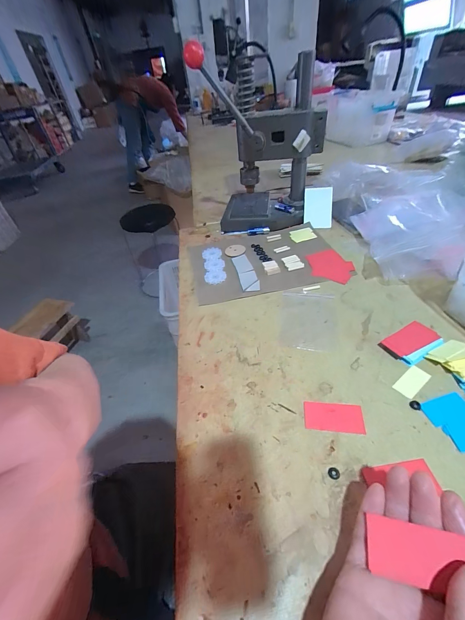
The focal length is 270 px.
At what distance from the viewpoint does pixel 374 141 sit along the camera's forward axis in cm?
109.6

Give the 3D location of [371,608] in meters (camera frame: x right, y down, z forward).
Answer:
(0.083, 0.180, 0.161)

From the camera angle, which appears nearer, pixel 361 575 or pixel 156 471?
pixel 361 575

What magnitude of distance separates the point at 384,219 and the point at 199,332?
418mm

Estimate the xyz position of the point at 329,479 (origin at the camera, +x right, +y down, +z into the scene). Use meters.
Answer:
(0.089, 0.155, 0.244)

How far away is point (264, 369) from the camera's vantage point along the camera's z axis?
33.9cm

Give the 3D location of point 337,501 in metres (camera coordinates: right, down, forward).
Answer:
(0.091, 0.166, 0.232)

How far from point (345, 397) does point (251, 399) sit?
10.5cm

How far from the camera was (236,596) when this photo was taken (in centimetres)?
19.5

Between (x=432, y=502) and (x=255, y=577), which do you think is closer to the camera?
(x=432, y=502)

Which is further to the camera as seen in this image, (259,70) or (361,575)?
(259,70)

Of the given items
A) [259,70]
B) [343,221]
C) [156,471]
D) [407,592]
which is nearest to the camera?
[407,592]

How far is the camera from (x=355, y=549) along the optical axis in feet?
0.605

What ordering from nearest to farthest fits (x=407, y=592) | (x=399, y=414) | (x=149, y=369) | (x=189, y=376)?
1. (x=407, y=592)
2. (x=399, y=414)
3. (x=189, y=376)
4. (x=149, y=369)

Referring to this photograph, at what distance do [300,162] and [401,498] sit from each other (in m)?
0.599

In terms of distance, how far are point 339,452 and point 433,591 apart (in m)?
0.107

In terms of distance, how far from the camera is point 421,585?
16.2cm

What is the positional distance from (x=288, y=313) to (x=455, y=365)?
0.685 feet

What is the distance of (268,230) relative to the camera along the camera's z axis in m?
0.607

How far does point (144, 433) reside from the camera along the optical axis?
3.445 ft

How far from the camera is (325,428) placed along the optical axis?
27.9 centimetres

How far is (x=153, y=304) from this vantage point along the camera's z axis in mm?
1726

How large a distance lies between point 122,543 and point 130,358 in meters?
1.107
